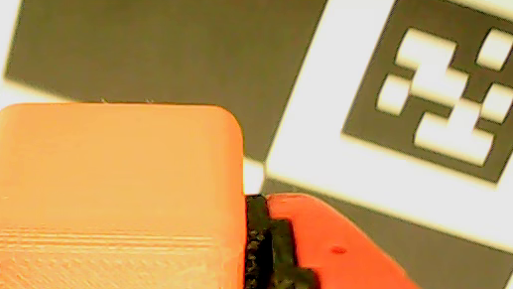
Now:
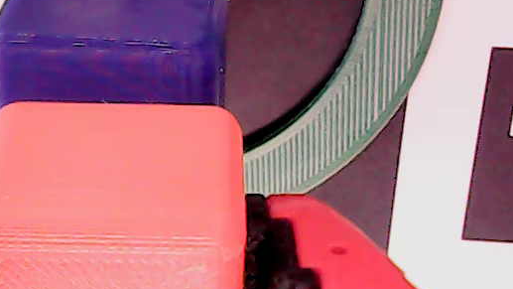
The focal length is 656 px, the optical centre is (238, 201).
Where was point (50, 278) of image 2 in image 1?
moved
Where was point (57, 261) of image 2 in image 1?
moved
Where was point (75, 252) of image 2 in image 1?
moved
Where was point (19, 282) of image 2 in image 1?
moved
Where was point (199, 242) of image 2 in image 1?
moved
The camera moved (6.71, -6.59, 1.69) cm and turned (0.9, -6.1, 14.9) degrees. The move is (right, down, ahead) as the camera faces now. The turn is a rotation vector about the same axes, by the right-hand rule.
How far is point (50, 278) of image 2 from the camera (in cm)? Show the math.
Same point in image 1: it moved, so can't triangulate
Estimated depth ≈ 10.2 cm
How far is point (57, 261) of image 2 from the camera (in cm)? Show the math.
Same point in image 1: it moved, so can't triangulate
Estimated depth ≈ 10.1 cm
